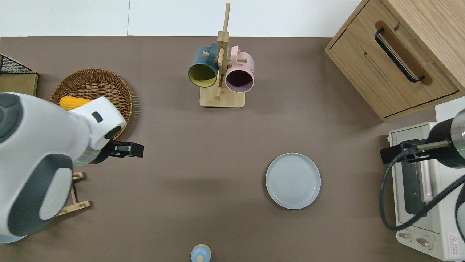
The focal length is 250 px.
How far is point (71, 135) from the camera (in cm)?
35.4
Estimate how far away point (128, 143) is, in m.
0.515
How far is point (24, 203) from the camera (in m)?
0.294
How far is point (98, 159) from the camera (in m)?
0.472
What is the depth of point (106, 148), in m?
0.474
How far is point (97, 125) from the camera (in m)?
0.419
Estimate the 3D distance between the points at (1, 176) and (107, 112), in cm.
17.6
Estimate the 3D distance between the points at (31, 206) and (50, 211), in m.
0.035
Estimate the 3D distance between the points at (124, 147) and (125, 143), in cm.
3.9
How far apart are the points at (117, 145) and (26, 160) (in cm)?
22.2
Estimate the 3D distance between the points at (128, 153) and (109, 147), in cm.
3.9
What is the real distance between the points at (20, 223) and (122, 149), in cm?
23.0
